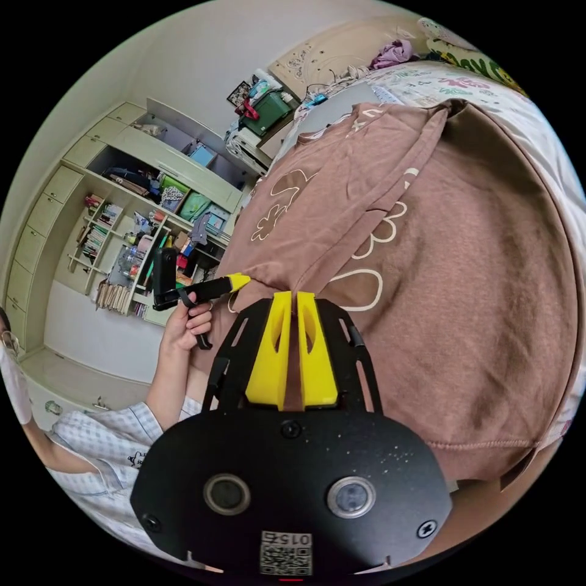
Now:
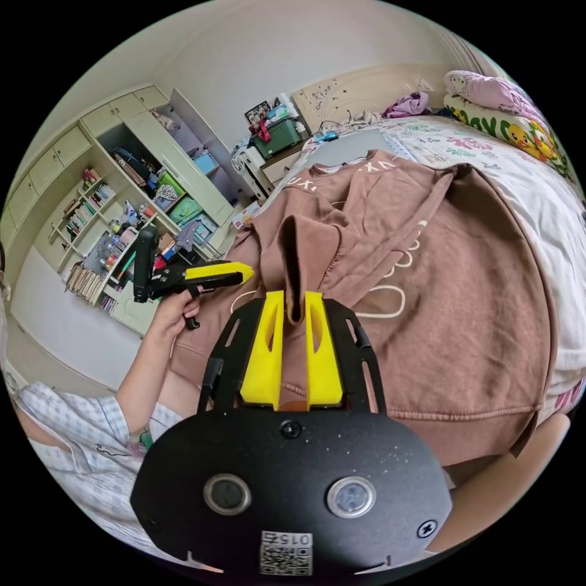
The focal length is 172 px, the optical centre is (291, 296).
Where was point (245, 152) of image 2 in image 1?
[238, 135]
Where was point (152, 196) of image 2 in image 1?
[158, 201]
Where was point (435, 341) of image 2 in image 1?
[414, 345]
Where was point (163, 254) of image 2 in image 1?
[182, 252]
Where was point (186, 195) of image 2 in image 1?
[191, 191]
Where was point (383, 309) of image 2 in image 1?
[354, 301]
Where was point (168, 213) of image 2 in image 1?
[178, 213]
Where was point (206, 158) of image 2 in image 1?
[202, 150]
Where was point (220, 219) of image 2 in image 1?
[231, 205]
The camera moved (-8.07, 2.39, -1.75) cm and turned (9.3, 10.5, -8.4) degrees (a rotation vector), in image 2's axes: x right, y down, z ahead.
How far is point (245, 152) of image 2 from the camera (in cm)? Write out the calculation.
Match in image 1: (238, 135)
Lens distortion: too large to triangulate
Depth by eye ≈ 163.7 cm
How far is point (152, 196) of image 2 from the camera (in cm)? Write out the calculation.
Match in image 1: (158, 201)
Lens distortion: too large to triangulate
Depth by eye ≈ 160.6 cm
